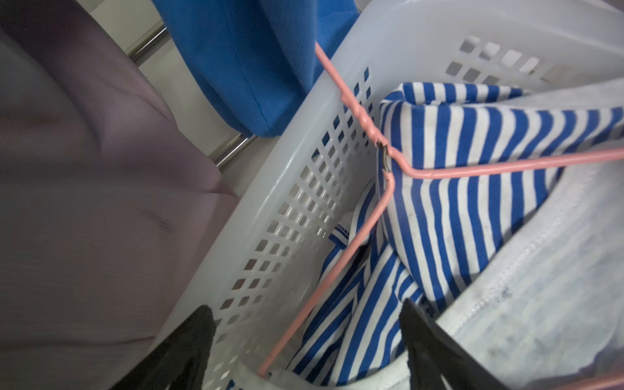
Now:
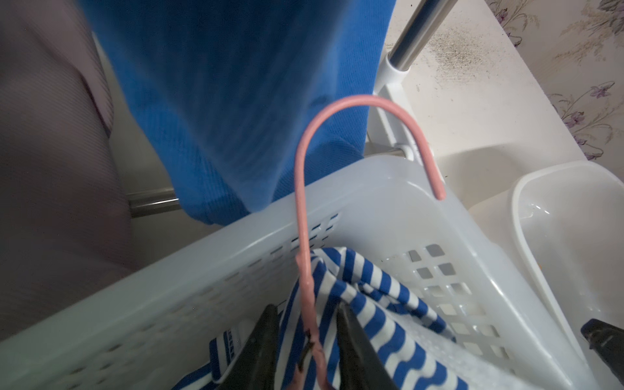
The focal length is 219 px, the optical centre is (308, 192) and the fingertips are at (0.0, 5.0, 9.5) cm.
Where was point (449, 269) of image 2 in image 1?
[489, 50]
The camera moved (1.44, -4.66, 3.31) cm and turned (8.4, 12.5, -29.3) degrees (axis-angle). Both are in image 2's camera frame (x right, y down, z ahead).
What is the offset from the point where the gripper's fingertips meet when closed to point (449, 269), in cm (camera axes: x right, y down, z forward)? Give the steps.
Same point in image 1: (489, 50)
Lens distortion: small, but non-square pixels can throw off triangulation
Depth by eye: about 11.1 cm
Right of the camera: about 7.2 cm
Down from the camera: about 3.7 cm
From the fingertips = (right, down, depth) - fingertips = (7.2, 3.7, 11.1) - (0.0, 5.0, 9.5) = (7.2, -1.3, 1.6) cm
Between the fingers? no
